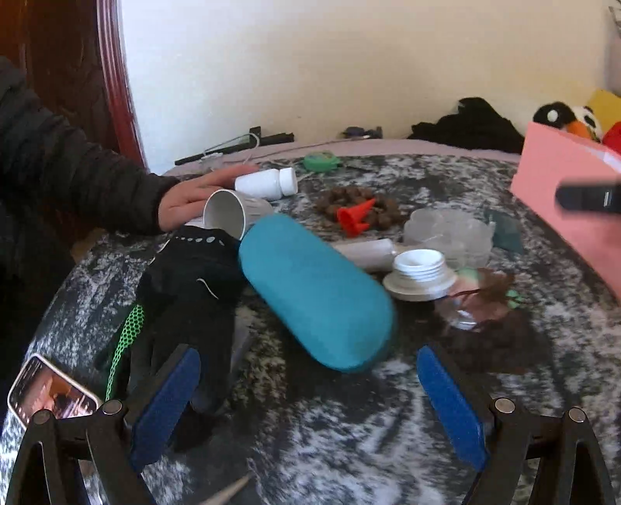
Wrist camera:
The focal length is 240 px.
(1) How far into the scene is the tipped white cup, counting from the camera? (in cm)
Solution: 26.0 centimeters.
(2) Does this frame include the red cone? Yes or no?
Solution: Yes.
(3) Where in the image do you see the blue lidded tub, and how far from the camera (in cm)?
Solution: Not in the image.
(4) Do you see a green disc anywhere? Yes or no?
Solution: Yes.
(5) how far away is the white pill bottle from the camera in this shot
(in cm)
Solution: 34.7 centimeters.
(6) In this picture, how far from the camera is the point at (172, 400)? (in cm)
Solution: 7.7 centimeters.
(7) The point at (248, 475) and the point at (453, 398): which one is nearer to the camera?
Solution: The point at (453, 398).
